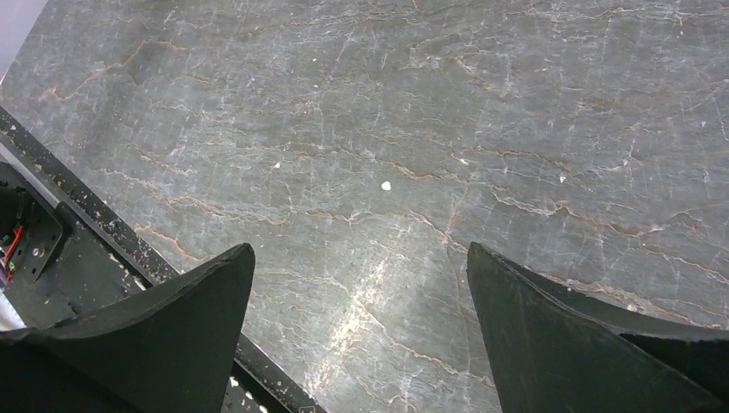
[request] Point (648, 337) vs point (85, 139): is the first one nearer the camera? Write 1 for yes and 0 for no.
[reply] 1
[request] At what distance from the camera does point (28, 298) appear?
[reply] It's 38.5 cm away.
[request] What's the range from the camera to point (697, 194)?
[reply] 19.3 cm or so.
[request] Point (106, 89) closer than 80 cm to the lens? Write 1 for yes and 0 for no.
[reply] 1
